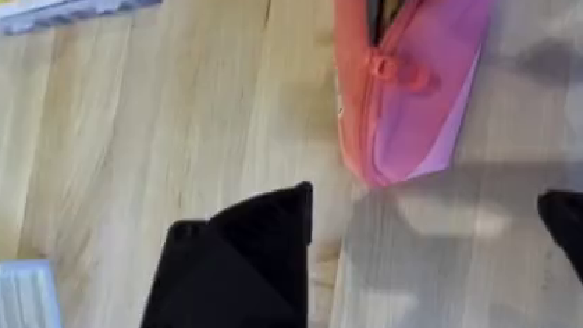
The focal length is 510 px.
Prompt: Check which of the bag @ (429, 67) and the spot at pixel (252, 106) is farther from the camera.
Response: Looks like the spot at pixel (252, 106).

